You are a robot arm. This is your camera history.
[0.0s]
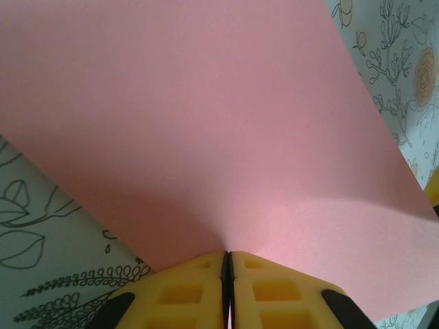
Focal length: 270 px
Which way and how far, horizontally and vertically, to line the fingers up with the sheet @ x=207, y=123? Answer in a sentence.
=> For a straight-on approach to the sheet @ x=207, y=123, shift the end effector 0.6 cm left and 4.8 cm up.
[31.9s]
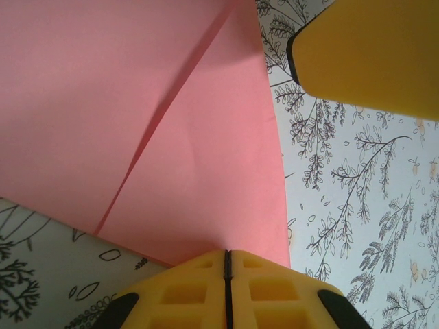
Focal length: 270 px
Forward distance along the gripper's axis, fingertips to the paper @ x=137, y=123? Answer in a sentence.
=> Measured along the approach axis, the fingertips are short of the paper @ x=137, y=123 by 0.8 cm.
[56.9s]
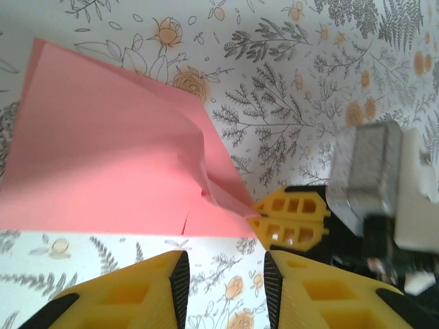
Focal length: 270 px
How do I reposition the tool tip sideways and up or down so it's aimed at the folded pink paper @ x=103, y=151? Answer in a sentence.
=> Depth aside, aligning with the folded pink paper @ x=103, y=151 needs a move of 7.1 cm left and 1.1 cm up.
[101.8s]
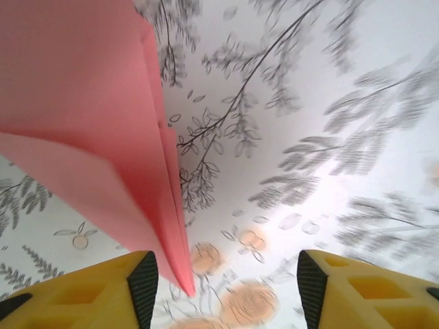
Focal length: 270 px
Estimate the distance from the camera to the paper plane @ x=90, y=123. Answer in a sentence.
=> The photo places the paper plane @ x=90, y=123 at a depth of 12.2 cm.
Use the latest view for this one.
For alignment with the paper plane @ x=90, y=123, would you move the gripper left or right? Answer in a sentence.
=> To bring the tool in line with the paper plane @ x=90, y=123, nudge it left.
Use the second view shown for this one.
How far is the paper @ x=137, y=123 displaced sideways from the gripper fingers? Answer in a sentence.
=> Centering the tool tip on the paper @ x=137, y=123 calls for a sideways translation of 2.7 cm left.
